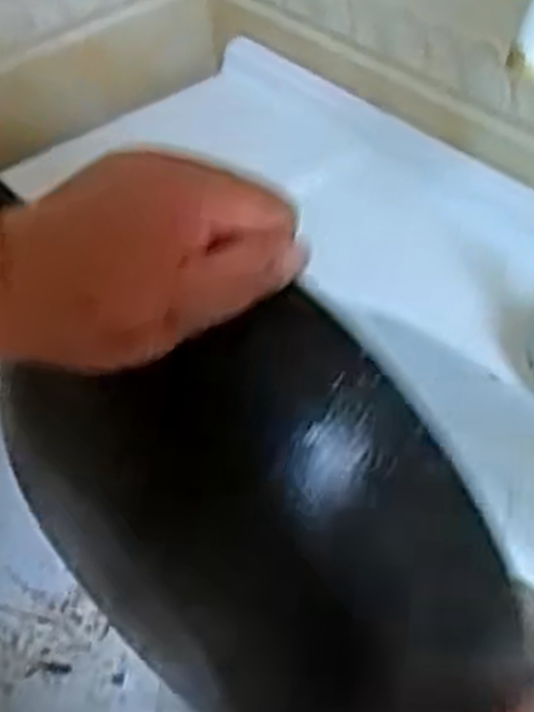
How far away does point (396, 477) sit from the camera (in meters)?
0.457

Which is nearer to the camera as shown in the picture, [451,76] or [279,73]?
[451,76]

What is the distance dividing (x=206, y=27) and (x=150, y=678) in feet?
1.668

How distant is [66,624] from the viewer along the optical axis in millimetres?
589

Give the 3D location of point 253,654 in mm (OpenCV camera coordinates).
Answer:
(-5, 136, 480)

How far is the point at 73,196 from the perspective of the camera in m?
0.378

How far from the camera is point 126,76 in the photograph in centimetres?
81.2

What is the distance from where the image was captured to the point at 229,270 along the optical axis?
36.4 cm

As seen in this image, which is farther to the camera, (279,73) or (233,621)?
(279,73)

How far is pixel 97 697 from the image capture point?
56.5 centimetres

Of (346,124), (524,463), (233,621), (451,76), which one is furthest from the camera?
(346,124)

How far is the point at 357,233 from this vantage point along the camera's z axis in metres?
0.737

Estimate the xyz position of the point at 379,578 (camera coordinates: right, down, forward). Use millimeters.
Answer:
(51, 99, 462)

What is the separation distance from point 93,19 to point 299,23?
15.8 centimetres

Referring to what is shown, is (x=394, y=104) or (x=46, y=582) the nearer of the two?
(x=46, y=582)

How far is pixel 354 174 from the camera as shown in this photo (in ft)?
2.400

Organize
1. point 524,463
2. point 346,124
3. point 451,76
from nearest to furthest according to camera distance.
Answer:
point 524,463 → point 451,76 → point 346,124

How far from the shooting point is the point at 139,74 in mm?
815

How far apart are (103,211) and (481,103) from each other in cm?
36.3

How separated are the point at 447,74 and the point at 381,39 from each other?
2.53 inches

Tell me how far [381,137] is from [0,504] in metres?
0.358

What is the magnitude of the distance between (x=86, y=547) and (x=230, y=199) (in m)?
0.228

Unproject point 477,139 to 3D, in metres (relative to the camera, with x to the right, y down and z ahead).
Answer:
(0.143, -0.147, 0.675)
